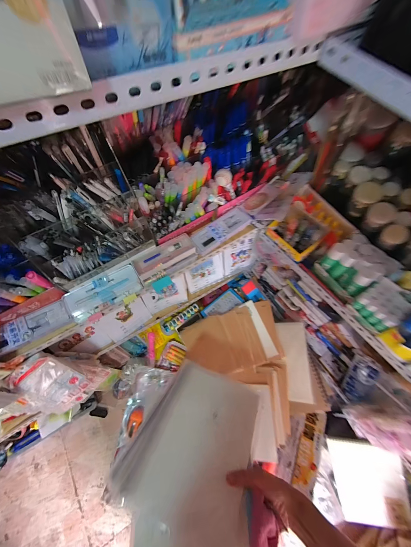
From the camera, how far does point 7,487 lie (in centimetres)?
93.7

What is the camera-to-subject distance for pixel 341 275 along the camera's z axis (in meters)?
0.549

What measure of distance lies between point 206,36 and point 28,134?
207mm

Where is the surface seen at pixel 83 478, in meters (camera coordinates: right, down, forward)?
(-0.539, 0.906, 0.958)

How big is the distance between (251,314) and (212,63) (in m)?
0.705

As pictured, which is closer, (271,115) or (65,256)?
(65,256)

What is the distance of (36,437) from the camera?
3.189 ft

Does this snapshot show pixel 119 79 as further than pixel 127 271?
No

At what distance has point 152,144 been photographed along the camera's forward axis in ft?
1.465

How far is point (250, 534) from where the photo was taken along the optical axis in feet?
1.119

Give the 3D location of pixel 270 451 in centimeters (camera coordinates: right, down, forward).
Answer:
(20.0, 54.4, 66.2)

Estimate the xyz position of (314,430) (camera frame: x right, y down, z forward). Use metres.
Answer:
(0.339, 0.491, 0.678)

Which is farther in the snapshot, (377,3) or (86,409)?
(86,409)

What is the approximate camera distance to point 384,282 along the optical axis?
472 millimetres

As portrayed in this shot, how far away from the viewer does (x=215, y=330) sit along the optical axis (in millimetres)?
804

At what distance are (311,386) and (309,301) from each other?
0.279 metres

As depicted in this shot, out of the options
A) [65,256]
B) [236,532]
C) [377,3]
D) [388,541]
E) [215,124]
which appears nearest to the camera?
[377,3]

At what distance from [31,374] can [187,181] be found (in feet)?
1.977

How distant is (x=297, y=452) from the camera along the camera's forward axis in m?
0.677

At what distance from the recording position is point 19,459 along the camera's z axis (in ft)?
3.173

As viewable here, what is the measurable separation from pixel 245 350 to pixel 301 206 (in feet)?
1.666

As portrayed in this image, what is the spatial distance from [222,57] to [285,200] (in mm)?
406

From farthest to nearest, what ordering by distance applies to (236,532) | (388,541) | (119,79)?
(388,541) → (236,532) → (119,79)
